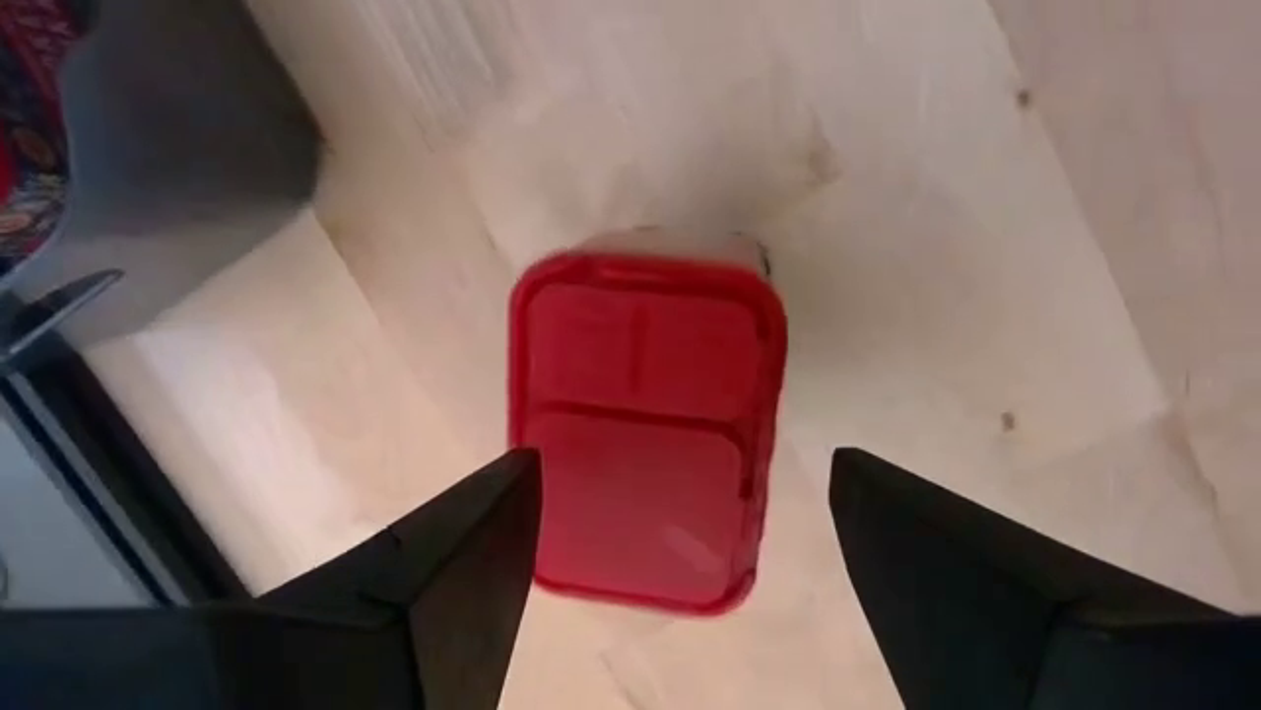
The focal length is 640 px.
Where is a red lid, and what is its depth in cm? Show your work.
Pixel: (651, 342)
Opposite edges: (615, 598), (657, 258)
Apparent size = √((657 - 615)² + (598 - 258)²) = 343 px
True size ≈ 6.1 cm
Distance = focal length × true size / apparent size = 640 × 6.1 / 343 = 11.4 cm
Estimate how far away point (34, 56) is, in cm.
13.2
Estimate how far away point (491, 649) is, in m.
0.075
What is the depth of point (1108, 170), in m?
0.157
